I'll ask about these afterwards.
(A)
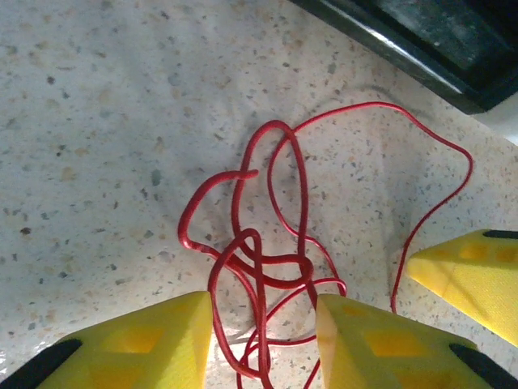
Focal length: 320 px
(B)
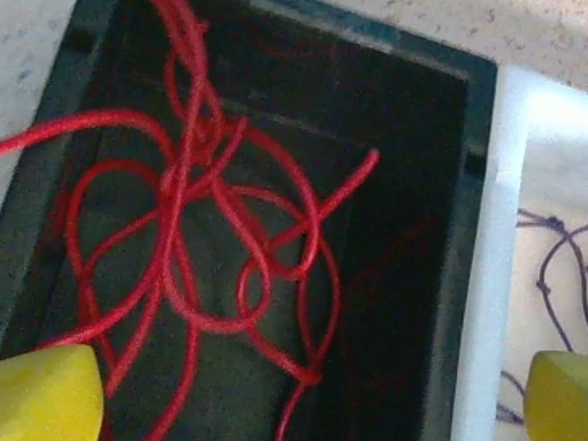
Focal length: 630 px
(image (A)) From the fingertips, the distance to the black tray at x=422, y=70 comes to 10.1 cm.
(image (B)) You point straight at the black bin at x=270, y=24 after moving 1.2 cm left and 2.4 cm up.
